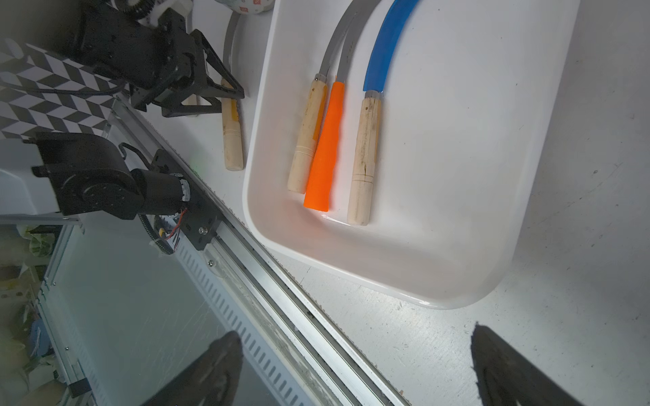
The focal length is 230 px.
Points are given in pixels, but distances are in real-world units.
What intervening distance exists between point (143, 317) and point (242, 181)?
30.5 centimetres

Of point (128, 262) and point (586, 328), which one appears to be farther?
point (128, 262)

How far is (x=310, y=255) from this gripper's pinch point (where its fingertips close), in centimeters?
11.4

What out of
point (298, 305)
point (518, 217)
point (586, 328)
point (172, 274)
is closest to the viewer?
point (518, 217)

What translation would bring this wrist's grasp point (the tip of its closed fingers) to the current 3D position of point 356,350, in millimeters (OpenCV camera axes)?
(19, 95, 160)

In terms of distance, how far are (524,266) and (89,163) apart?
0.444 meters

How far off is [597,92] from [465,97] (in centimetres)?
9.6

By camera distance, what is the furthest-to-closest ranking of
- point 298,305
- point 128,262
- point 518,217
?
point 128,262 → point 298,305 → point 518,217

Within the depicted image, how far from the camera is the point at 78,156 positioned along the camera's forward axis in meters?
0.245

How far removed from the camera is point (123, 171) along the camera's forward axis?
0.874 ft

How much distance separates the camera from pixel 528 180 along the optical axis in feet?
0.481

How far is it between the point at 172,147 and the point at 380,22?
1.216 ft

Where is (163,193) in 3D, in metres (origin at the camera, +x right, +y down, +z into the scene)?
(-0.242, -0.022, 0.321)

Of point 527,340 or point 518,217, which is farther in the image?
point 527,340

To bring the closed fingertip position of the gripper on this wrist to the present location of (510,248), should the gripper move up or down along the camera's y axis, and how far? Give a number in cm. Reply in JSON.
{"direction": "up", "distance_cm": 2.8}

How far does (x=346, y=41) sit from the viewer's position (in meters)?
0.267

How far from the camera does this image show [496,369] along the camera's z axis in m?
0.073

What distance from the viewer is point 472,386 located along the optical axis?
209mm

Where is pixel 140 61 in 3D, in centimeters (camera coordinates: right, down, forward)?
(-20.5, -14.6, 23.9)

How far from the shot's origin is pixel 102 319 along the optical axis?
0.448m

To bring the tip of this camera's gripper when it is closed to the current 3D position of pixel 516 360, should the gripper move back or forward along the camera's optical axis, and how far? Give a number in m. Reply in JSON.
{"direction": "back", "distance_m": 0.023}

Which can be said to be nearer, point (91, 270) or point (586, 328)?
point (586, 328)

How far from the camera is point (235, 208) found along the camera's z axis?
13.01 inches

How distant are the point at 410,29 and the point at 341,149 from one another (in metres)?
0.137

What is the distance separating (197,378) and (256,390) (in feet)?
0.976

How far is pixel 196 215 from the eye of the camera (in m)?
0.345

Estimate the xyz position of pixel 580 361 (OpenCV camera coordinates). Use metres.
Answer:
(0.196, 0.113, 0.181)
